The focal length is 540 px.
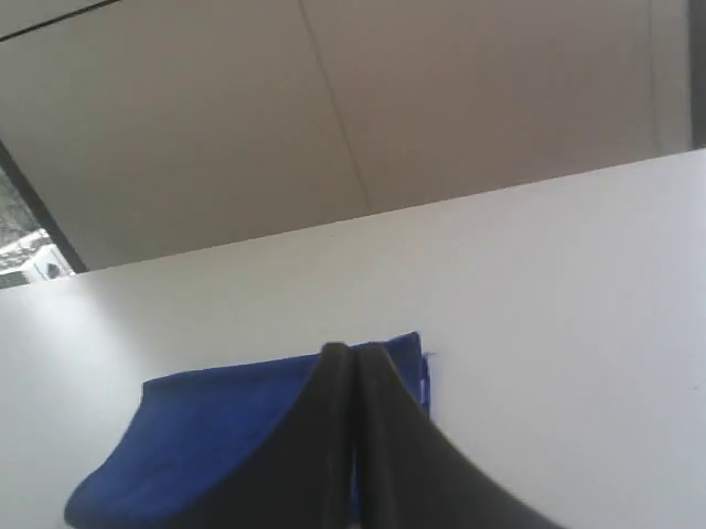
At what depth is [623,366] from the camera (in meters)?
0.41

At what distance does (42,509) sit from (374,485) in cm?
53.7

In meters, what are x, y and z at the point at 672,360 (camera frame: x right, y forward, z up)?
(0.235, 0.403, -0.088)

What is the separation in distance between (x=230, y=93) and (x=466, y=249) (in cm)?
44.5

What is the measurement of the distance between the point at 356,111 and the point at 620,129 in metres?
0.38

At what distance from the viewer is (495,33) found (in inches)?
29.04

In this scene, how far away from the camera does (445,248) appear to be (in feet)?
2.09

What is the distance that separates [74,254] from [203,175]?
327 millimetres

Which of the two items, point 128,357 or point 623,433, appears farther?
point 128,357

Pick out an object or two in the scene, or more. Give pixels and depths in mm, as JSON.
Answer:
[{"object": "towel", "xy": [198, 431], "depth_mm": 493}]

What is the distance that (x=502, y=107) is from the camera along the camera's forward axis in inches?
30.85

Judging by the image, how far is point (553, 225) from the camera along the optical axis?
1.983 ft

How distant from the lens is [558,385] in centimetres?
41.6

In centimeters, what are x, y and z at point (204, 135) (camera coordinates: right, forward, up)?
(-23.4, 86.9, 16.9)

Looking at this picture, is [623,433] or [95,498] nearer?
[623,433]

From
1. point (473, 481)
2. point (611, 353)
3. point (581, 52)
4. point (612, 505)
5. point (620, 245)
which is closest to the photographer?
point (473, 481)

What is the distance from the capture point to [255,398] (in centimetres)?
50.7

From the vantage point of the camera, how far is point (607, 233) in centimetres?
56.1
